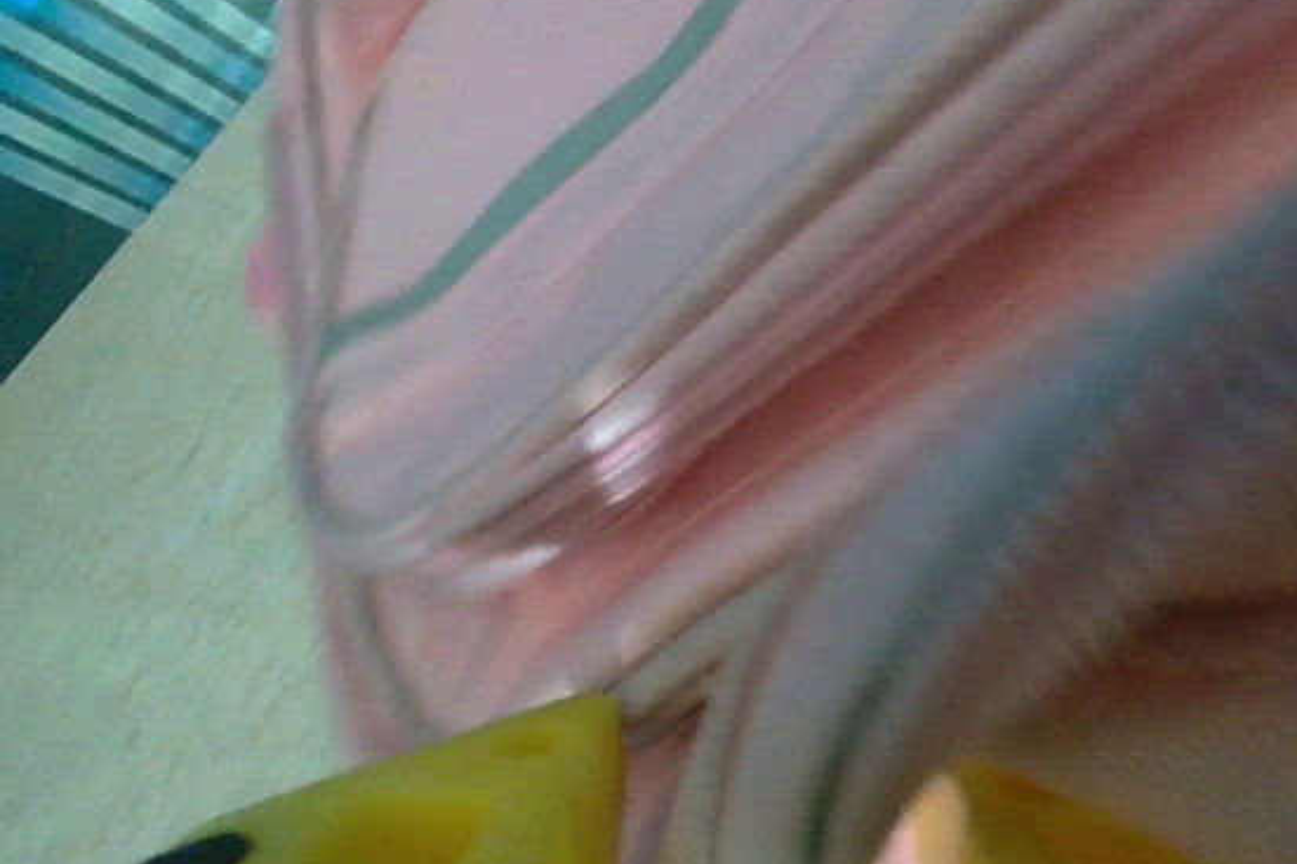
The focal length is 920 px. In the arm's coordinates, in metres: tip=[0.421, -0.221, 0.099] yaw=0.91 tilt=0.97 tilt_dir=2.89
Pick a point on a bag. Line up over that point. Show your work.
Bag: at (890, 316)
Spot straight below the gripper: (765, 752)
Gap right in the picture ≈ 0.016 m
Gap up in the picture ≈ 0.046 m
Picture right, in the arm's axes = (cos(yaw), sin(yaw)) = (cos(0.91), sin(0.91)) = (0.614, 0.790)
Picture up, in the arm's axes = (-sin(yaw), cos(yaw)) = (-0.790, 0.614)
Move = gap right × picture right + gap up × picture up = 0.016 × (0.614, 0.790) + 0.046 × (-0.790, 0.614) = (-0.027, 0.041) m
Goal = tip + move = (0.421, -0.221) + (-0.027, 0.041) = (0.394, -0.180) m
Length of the move = √((-0.027)² + 0.041²) = 0.049 m
Lined up to begin with (within 0.02 m)? 0.049 ≥ 0.02, so no
